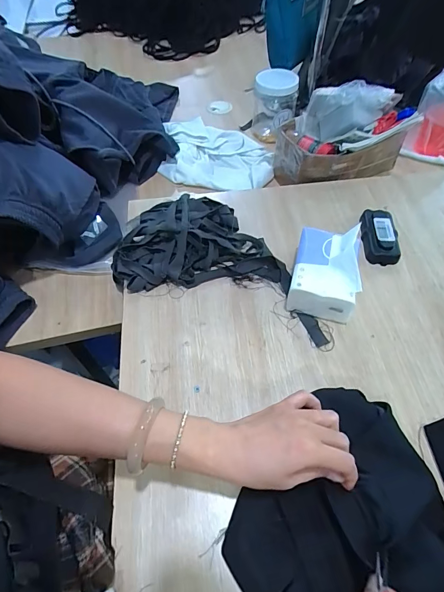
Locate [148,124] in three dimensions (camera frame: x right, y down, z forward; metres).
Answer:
(-0.151, -0.351, 0.714)

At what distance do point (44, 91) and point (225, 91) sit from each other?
1.880 feet

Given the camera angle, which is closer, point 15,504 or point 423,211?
point 15,504

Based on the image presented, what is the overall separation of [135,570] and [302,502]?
175mm

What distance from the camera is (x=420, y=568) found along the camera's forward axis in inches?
11.89

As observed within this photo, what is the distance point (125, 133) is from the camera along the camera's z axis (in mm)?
699

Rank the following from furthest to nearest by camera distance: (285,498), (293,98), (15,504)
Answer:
(293,98) > (285,498) > (15,504)

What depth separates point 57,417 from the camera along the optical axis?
0.961 feet

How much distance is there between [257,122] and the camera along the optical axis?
2.736 ft

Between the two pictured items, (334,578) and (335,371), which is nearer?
(334,578)

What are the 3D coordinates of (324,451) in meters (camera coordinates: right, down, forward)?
(0.091, 0.137, 0.307)

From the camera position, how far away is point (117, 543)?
34.9 centimetres

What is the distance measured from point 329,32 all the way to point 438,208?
48.2cm

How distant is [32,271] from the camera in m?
0.60

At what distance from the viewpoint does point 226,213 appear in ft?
1.79

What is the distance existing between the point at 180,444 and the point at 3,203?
1.301 feet

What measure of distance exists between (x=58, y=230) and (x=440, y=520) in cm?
59.3

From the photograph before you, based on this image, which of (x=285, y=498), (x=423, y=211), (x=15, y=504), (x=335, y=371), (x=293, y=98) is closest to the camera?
(x=15, y=504)

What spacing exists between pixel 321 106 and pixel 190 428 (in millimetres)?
618

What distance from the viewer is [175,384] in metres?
0.44

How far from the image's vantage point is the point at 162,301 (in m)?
0.52

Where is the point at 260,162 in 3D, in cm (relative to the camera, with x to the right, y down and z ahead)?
(8.0, -28.0, 72.9)

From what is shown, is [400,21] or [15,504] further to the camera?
[400,21]
